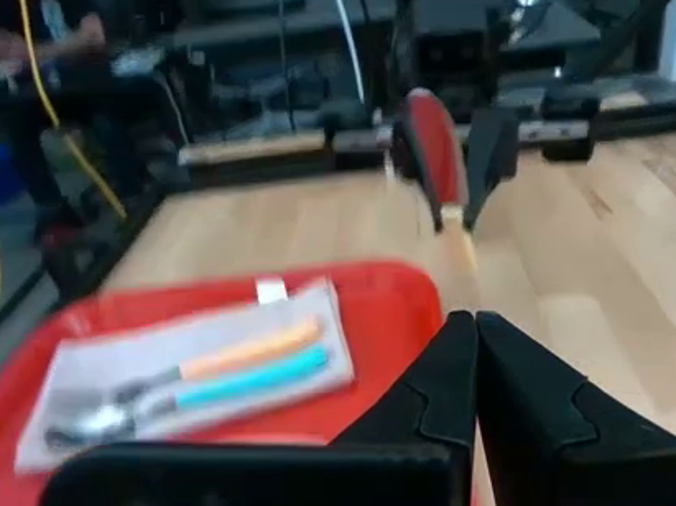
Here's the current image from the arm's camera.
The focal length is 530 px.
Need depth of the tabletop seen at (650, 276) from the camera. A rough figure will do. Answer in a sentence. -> The tabletop seen at (650, 276) is at a depth of 43 centimeters.
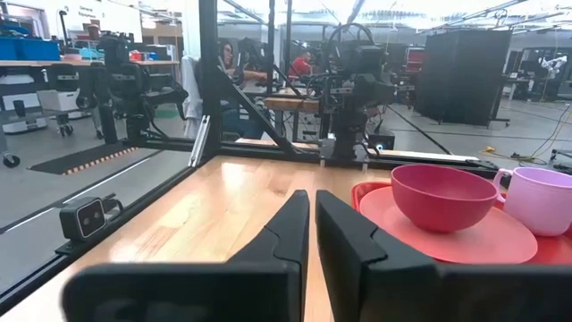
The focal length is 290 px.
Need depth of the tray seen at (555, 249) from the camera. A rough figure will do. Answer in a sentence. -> The tray seen at (555, 249) is at a depth of 42 centimeters.
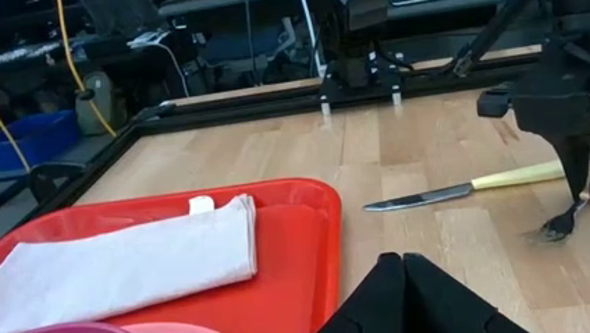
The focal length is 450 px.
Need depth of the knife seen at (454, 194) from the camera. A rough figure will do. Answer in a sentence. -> The knife seen at (454, 194) is at a depth of 41 centimeters.
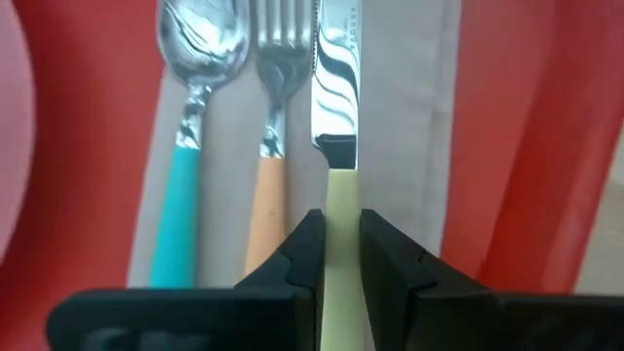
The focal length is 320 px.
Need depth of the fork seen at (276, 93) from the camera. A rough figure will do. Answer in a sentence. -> The fork seen at (276, 93) is at a depth of 13 centimeters.
